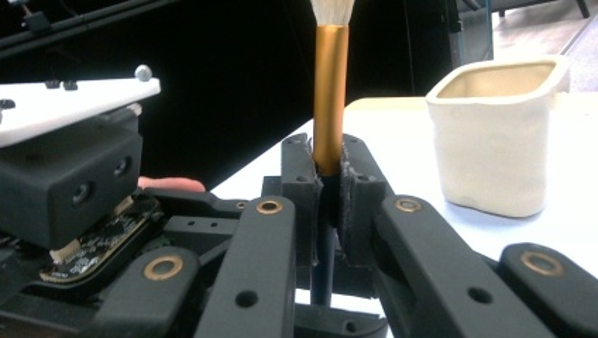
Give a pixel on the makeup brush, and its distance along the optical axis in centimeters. x=329, y=90, 9.3 cm
